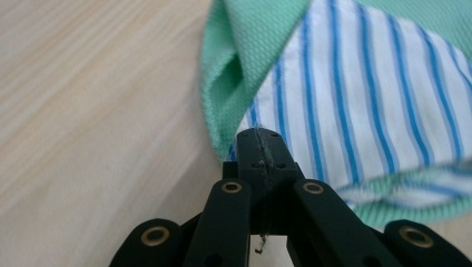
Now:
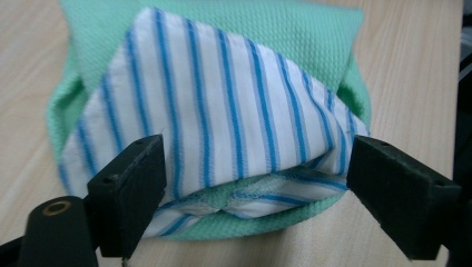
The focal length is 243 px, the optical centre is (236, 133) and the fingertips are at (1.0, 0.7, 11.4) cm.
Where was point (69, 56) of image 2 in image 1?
[209, 35]
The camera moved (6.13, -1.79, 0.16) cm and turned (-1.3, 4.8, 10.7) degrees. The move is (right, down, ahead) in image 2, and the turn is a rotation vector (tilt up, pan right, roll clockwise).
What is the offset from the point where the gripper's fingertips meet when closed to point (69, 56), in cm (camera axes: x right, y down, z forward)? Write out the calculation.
Same point in image 1: (209, 35)
Lens distortion: small
Corrected for the turn = (209, 35) rotated by (1.3, -4.8, -10.7) degrees = (169, 36)
Disparity in x = 169 - 69 = 100 px
Pixels from centre = 169 - 236 = -67 px
Depth = (focal length × move right - pixels from centre × move ahead) / disparity = (243 × 6.13 - (-67) × 0.16) / 100 = (1489.59 - (-10.72)) / 100 = 1500.31 / 100 = 15.0 cm
Right of the camera ≈ -10.4 cm
Down from the camera ≈ -4.9 cm
From the fingertips = (right, down, depth) - fingertips = (-10.4, -4.9, 15.0) - (1.0, 0.7, 11.4) = (-11.4, -5.6, 3.6) cm
If I closed now, would that point be between the fingertips? no
